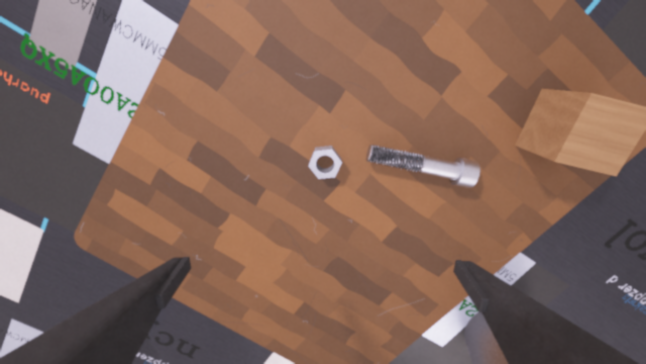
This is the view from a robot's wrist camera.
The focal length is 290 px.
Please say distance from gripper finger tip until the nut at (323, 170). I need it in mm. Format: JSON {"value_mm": 94}
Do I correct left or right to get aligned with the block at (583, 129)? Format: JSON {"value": "right"}
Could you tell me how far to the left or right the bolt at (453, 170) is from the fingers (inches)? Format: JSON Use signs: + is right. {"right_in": 3.3}
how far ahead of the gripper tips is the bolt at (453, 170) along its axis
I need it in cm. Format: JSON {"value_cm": 8.5}
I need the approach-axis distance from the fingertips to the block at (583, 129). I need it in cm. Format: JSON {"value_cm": 6.2}
